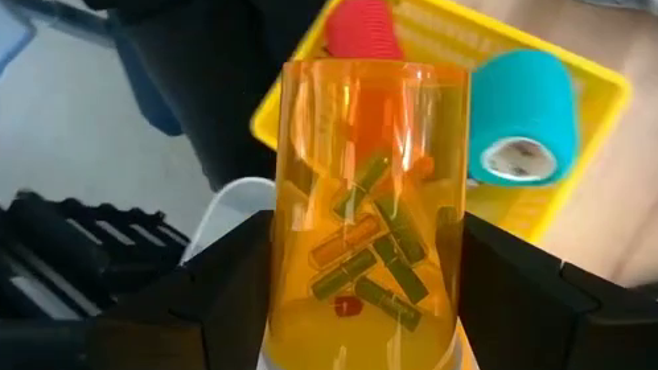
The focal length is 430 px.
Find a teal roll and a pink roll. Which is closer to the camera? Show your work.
Teal roll: at (521, 123), depth ≈ 17.6 cm
Pink roll: at (362, 24), depth ≈ 21.9 cm
Depths: 17.6 < 21.9
Closer: teal roll
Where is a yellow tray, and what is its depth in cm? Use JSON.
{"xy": [567, 64], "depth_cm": 19.9}
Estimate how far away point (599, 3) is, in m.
0.25
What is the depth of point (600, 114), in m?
0.19
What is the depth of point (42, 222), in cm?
35.5
